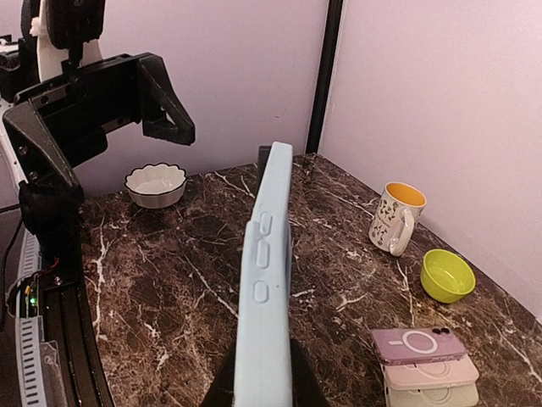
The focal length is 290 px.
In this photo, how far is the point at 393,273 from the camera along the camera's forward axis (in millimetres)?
492

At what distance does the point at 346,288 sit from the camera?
45.6cm

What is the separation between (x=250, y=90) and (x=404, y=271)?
577mm

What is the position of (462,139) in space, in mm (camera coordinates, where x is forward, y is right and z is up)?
(529, 444, 144)

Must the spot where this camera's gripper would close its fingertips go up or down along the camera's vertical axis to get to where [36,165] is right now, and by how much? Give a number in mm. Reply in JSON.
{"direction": "up", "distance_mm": 77}

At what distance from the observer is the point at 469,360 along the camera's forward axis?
12.01 inches

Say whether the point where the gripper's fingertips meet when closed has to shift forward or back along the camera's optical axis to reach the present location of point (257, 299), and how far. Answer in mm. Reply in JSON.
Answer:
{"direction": "back", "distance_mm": 26}

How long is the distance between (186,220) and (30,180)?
0.42m

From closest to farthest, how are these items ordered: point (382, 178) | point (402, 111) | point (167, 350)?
point (167, 350)
point (402, 111)
point (382, 178)

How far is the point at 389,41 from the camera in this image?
0.62m

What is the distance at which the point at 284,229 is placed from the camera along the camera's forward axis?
3.68 inches

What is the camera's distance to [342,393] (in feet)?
1.00

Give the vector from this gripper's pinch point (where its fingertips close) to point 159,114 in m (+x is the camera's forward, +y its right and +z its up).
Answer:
(0.115, -0.081, 0.122)

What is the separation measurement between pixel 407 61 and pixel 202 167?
0.60 meters

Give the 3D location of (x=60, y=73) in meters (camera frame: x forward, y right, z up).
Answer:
(0.182, -0.166, 0.107)

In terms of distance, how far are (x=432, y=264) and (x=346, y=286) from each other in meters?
0.18

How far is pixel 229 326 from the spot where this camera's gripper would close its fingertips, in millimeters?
314

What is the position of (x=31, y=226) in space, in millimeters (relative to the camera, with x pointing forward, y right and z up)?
(356, -363, -35)

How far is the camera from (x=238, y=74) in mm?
691

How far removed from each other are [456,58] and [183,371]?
766 millimetres

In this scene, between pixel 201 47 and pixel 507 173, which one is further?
pixel 201 47

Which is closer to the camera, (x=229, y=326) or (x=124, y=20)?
(x=229, y=326)

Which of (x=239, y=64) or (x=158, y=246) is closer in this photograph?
(x=158, y=246)

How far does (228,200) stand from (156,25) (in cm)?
42.5

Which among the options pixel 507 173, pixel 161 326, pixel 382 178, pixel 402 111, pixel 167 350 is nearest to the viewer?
pixel 167 350

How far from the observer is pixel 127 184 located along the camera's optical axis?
58.0 cm

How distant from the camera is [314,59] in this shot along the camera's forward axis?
2.595 ft
